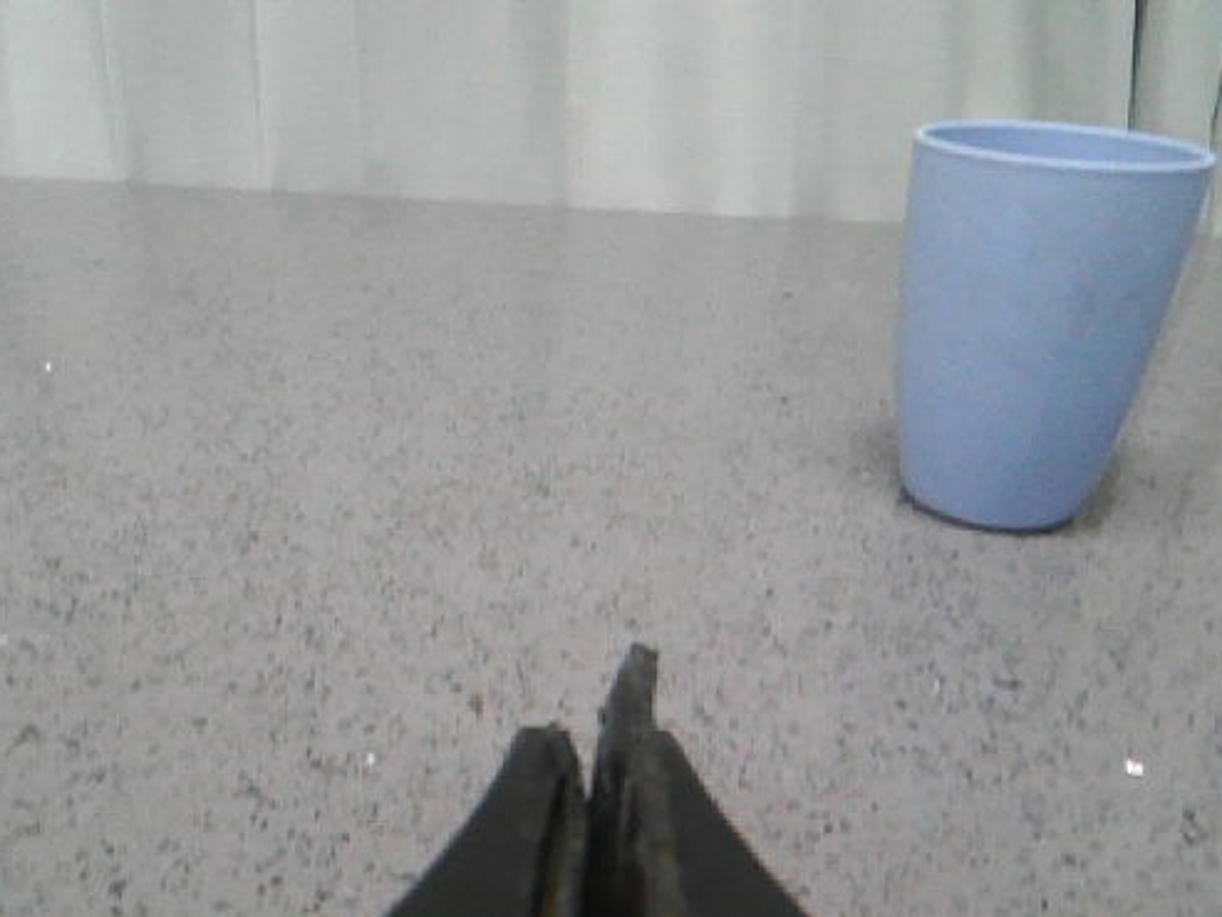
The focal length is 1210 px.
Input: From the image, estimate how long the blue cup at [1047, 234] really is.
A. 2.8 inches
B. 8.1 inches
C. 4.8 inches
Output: C.
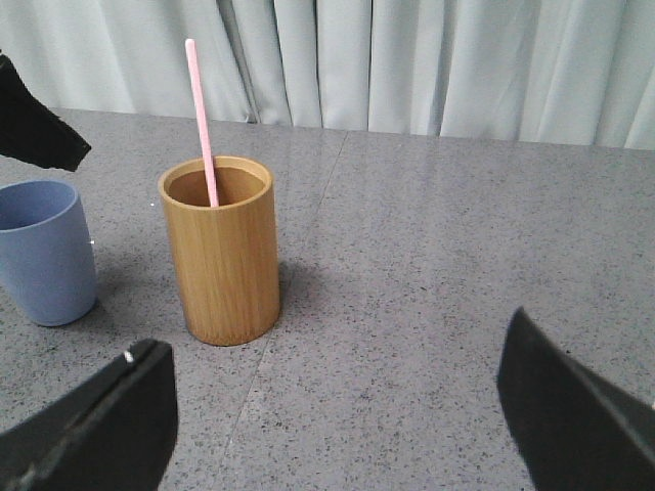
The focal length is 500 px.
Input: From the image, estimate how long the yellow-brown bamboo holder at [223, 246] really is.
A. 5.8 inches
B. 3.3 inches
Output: A.
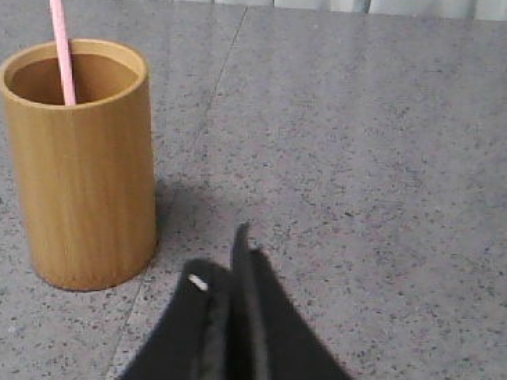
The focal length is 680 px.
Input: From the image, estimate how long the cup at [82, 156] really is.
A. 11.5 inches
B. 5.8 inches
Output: B.
